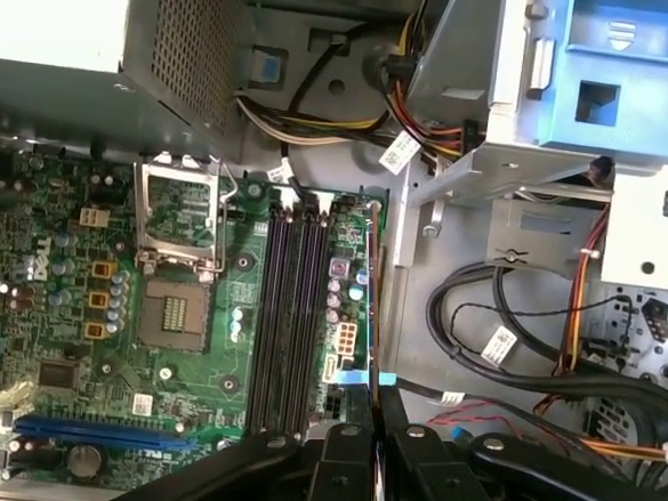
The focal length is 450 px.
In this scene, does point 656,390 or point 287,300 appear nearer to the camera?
point 656,390

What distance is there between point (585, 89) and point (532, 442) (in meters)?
0.24

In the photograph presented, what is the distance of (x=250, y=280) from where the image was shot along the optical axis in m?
0.28

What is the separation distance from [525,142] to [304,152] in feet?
0.57

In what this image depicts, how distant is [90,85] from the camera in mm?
146

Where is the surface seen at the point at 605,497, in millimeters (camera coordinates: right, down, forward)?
(51, 46, 82)

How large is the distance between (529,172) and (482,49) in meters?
0.05

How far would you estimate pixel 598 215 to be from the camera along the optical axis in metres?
0.23

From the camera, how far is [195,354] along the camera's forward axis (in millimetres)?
275

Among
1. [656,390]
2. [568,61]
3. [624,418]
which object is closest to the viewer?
[568,61]

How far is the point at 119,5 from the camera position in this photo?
0.424 feet

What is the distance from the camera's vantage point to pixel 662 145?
115 mm

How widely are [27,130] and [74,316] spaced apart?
0.11 m

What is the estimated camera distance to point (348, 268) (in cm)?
26.8

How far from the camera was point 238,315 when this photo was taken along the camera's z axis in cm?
26.8

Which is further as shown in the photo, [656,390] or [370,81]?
[370,81]

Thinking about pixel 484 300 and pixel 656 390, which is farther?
pixel 484 300

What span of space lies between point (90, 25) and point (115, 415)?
232mm

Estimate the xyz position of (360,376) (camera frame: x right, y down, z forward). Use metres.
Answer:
(0.015, 0.072, 0.255)

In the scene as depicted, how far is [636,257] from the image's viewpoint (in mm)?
126

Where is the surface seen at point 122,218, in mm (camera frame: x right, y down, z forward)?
(-128, -19, 275)

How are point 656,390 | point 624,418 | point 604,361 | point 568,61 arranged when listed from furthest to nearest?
point 604,361 > point 624,418 > point 656,390 > point 568,61

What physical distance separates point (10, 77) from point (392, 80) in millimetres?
157
